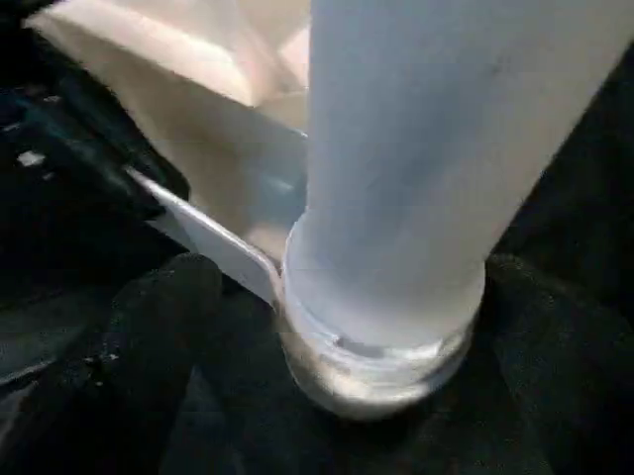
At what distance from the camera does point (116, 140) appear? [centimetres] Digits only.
16.3
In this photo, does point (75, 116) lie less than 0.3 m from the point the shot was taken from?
Yes.
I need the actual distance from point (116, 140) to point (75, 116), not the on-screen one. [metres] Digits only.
0.018
